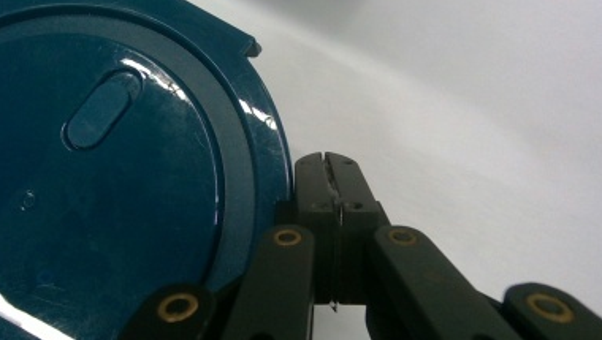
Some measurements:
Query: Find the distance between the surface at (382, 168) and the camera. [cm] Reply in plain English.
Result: It's 16.7 centimeters away.
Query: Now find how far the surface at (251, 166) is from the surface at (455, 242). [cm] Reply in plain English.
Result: Around 10.5 centimeters.
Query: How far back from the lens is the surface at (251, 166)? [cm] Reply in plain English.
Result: It's roughly 11.2 centimeters from the lens.
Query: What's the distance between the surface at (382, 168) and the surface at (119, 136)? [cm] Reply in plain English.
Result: It comes to 11.4 centimeters.
